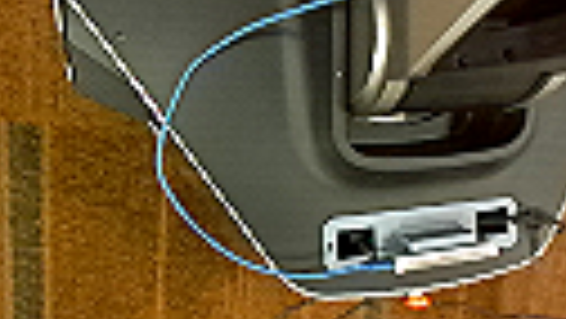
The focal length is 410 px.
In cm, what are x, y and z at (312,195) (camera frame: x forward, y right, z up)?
(38.5, 2.7, -3.4)

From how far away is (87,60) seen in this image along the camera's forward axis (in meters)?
0.359

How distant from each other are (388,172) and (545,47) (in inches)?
7.83

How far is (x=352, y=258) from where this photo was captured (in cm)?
39.2

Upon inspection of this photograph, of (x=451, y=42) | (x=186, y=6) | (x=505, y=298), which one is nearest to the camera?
(x=451, y=42)

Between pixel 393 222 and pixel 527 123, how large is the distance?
0.542 ft

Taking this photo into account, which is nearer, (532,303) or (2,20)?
(2,20)

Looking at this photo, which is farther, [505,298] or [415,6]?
[505,298]

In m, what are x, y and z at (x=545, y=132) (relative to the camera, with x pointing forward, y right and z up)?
(0.454, 0.288, 0.029)

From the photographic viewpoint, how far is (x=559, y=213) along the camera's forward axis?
0.467 meters

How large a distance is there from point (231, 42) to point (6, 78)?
422mm

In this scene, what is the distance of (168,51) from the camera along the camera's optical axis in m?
0.354

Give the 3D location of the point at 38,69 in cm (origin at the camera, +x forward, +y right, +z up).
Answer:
(59.3, -35.9, 13.2)

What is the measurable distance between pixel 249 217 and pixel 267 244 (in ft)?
0.105

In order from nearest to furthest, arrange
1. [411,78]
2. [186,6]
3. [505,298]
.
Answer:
1. [411,78]
2. [186,6]
3. [505,298]

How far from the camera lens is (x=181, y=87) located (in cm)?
34.8

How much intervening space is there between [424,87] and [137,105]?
0.263m

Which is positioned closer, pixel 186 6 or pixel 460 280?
pixel 186 6

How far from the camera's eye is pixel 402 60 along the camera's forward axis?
11.46 inches

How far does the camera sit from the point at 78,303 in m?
0.664

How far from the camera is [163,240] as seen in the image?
26.73 inches

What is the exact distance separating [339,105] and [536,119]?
0.704 ft

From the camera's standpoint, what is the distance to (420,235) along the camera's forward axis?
1.311ft
